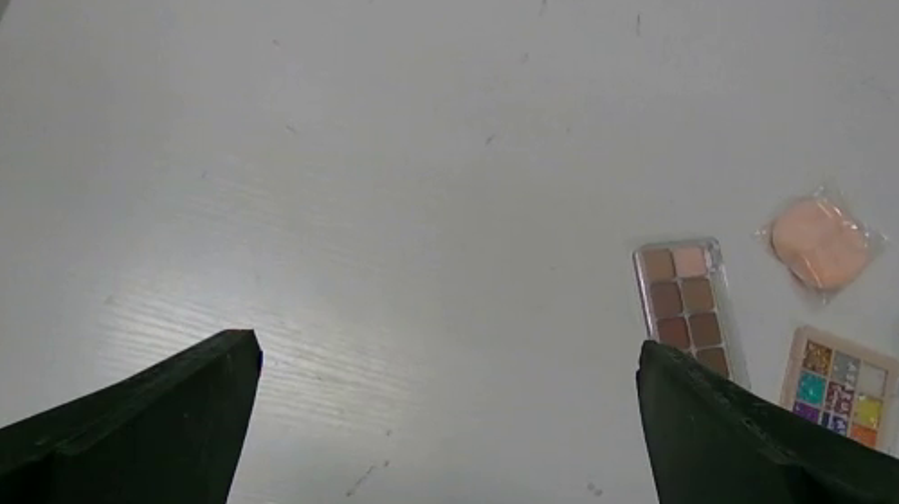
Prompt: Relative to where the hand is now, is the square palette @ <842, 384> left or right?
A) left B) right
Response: B) right

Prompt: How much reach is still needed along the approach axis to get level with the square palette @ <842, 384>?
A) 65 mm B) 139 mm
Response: B) 139 mm

